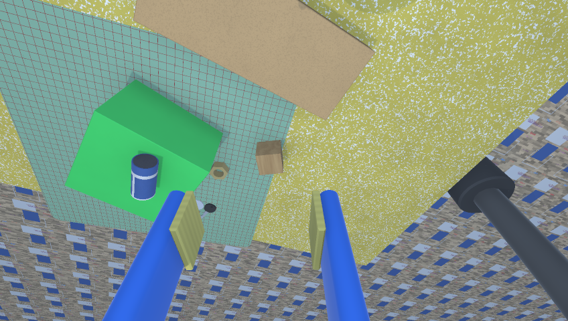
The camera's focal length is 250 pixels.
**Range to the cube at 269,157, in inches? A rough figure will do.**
14 inches

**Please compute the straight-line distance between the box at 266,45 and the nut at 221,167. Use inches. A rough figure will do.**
8 inches

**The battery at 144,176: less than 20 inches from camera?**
yes

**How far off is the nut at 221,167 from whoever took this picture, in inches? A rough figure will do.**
16 inches

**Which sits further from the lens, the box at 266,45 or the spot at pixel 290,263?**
the spot at pixel 290,263

